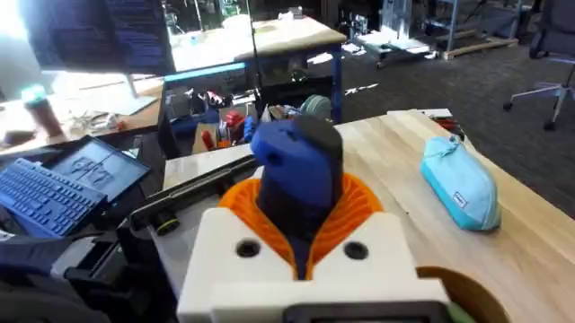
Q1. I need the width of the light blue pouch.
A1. About 102 millimetres

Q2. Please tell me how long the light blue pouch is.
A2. About 226 millimetres

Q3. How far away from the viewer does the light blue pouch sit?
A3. About 638 millimetres

